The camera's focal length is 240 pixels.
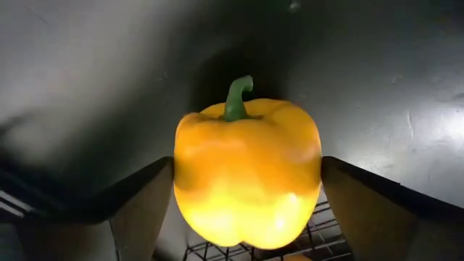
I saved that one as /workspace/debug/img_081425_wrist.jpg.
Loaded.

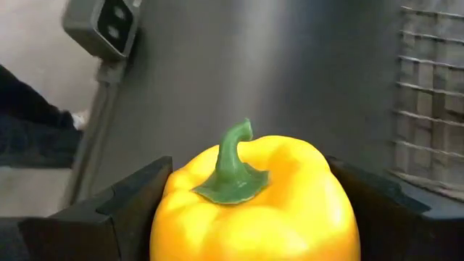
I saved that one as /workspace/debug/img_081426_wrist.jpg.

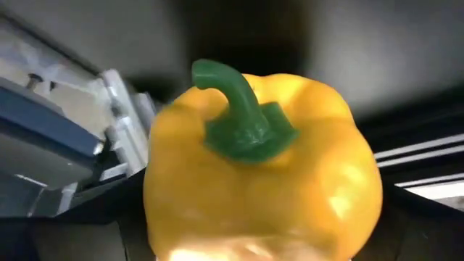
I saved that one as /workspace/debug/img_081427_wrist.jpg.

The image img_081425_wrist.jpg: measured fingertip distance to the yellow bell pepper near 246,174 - 1.4 centimeters
